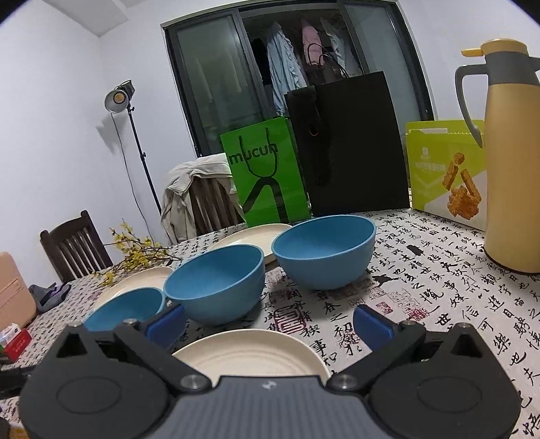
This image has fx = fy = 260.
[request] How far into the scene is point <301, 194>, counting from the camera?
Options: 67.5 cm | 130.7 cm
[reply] 67.5 cm
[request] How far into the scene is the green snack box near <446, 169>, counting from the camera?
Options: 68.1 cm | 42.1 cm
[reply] 42.1 cm
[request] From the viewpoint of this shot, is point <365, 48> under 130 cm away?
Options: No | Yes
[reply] No
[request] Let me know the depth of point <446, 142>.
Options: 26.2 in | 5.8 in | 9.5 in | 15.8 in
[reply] 15.8 in
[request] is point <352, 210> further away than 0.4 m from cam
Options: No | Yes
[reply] Yes
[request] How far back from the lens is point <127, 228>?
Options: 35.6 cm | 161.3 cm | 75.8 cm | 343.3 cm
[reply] 75.8 cm
